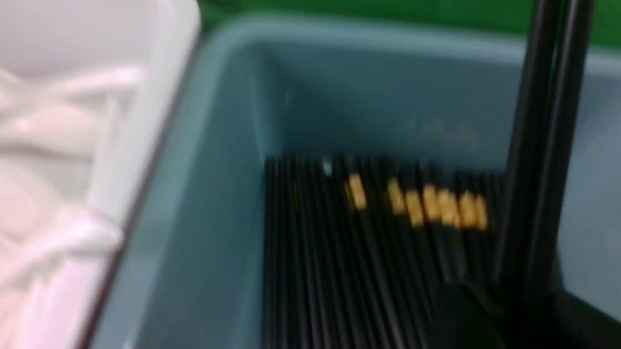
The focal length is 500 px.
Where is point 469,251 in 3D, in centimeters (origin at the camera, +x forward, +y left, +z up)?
(27.2, -8.6, -4.2)

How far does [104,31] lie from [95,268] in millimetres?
155

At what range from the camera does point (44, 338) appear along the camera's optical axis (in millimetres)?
166

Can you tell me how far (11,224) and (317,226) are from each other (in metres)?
0.16

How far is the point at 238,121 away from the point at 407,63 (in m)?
0.09

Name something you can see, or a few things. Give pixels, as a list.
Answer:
- held chopsticks (549, 119)

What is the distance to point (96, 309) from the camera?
0.17 meters

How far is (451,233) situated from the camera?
0.901 feet

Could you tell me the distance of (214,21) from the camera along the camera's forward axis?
0.931 ft

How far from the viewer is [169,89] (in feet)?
0.75

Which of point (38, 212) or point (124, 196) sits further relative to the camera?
point (38, 212)

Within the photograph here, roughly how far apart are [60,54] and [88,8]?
4.4 cm

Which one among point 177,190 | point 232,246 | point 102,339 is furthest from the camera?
point 232,246

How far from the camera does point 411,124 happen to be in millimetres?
280

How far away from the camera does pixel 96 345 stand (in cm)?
16.7

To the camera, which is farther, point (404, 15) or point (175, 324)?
point (404, 15)

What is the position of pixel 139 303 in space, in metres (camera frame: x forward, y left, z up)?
(0.175, 0.060, -0.045)

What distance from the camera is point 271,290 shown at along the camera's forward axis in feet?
0.84
